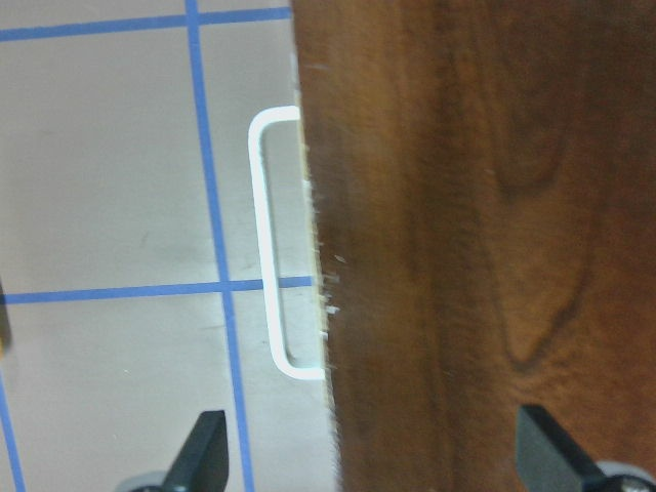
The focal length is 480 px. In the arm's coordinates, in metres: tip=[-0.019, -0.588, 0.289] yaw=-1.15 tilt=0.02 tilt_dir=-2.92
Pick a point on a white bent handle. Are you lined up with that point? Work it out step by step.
White bent handle: pixel (285, 113)
Going straight down, the gripper lands at: (357, 338)
Error right in the image ≈ -0.055 m
Error up in the image ≈ 0.142 m
Image right, in the arm's axes = (cos(yaw), sin(yaw)) = (cos(-1.15), sin(-1.15)) = (0.408, -0.913)
Image up, in the arm's axes = (-sin(yaw), cos(yaw)) = (0.913, 0.408)
Move = error right * image right + error up * image up = -0.055 * (0.408, -0.913) + 0.142 * (0.913, 0.408) = (0.107, 0.108) m
Goal = tip + move = (-0.019, -0.588) + (0.107, 0.108) = (0.088, -0.480) m
Length of the move = sqrt(0.107^2 + 0.108^2) = 0.152 m
Lined up (within 0.02 m)? 0.152 >= 0.02, so no
